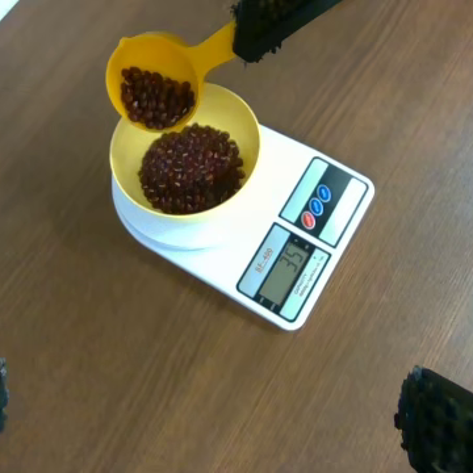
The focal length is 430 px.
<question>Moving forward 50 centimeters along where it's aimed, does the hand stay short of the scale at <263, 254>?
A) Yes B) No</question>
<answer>B</answer>
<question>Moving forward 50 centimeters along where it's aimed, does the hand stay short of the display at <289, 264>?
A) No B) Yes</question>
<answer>A</answer>
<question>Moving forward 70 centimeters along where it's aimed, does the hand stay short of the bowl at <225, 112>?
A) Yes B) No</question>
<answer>B</answer>
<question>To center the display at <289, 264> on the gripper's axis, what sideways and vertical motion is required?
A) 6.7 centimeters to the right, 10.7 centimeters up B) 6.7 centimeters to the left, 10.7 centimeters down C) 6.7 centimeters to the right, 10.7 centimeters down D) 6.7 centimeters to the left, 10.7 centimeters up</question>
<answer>C</answer>
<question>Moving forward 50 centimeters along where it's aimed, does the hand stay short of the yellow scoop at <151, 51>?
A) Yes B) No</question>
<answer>B</answer>
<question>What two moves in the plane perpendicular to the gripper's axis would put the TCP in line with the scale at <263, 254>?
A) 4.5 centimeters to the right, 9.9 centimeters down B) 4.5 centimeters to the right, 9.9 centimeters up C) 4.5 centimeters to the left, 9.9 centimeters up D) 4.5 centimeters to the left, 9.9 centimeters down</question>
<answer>A</answer>
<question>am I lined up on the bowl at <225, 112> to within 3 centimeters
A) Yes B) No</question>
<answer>A</answer>
